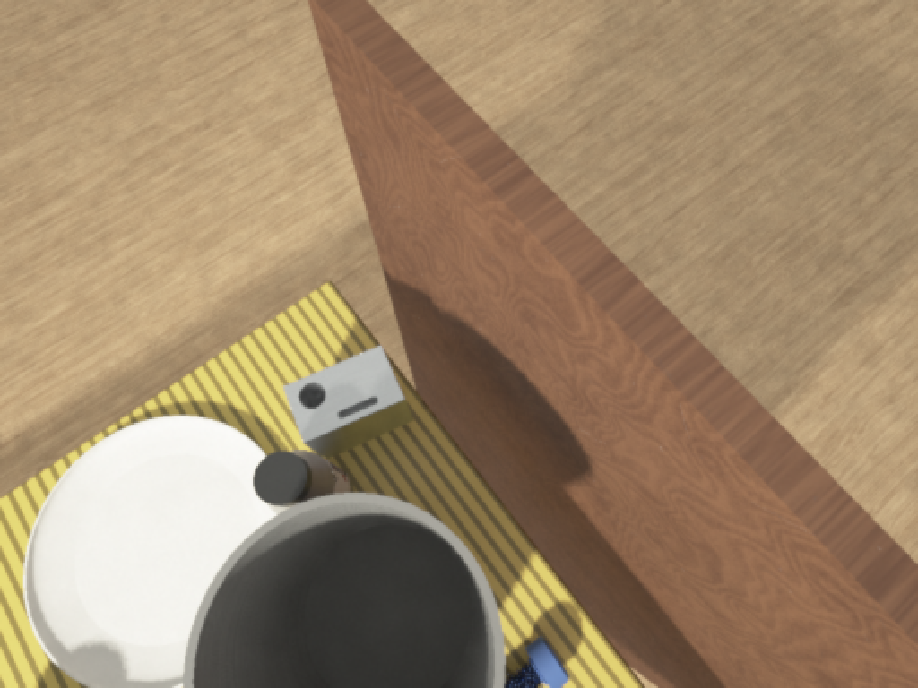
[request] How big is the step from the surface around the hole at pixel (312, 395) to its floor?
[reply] 36 millimetres
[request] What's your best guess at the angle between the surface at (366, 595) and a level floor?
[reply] 0 degrees
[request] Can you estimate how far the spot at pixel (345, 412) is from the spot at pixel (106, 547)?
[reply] 208 millimetres
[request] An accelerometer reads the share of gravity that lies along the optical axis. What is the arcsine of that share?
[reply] 71 degrees
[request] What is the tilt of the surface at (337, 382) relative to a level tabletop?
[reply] 0 degrees
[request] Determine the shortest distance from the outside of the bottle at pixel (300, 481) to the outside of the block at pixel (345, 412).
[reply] 5 millimetres
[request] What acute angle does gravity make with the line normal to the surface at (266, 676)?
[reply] 88 degrees
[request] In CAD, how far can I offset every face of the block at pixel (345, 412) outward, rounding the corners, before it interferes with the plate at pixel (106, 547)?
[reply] 35 millimetres
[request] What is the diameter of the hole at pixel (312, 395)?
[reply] 18 millimetres
